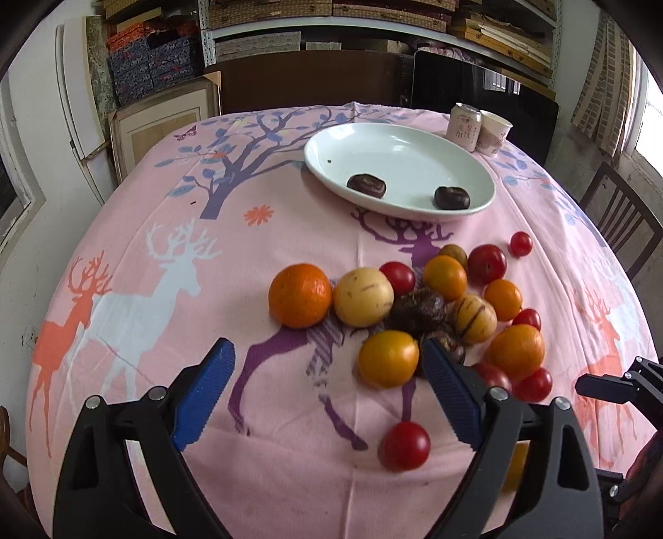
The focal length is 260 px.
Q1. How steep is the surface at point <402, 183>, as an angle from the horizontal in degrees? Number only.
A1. 2

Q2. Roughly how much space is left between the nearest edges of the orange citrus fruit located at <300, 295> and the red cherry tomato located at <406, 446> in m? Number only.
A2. 0.083

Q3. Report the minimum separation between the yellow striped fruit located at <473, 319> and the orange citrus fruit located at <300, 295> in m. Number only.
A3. 0.086

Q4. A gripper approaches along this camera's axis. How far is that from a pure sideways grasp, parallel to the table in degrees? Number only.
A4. 52

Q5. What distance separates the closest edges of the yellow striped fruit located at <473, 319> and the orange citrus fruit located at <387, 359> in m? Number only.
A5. 0.040

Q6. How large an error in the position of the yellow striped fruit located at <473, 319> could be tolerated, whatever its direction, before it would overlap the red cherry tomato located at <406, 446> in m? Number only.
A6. 0.069

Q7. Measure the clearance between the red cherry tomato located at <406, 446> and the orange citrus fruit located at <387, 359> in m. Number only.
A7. 0.023

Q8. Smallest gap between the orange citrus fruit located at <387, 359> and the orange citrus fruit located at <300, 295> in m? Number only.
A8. 0.033

